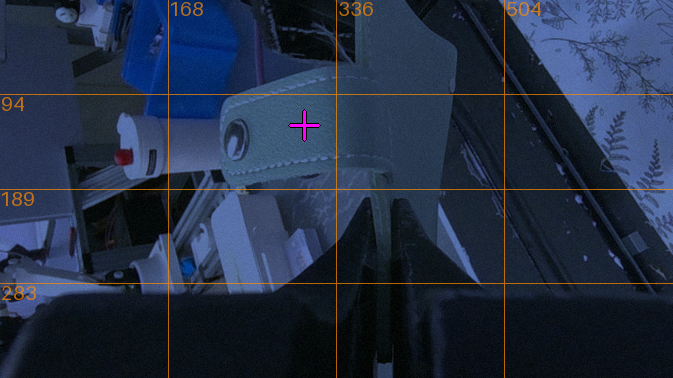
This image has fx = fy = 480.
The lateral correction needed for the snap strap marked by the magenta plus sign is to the left.
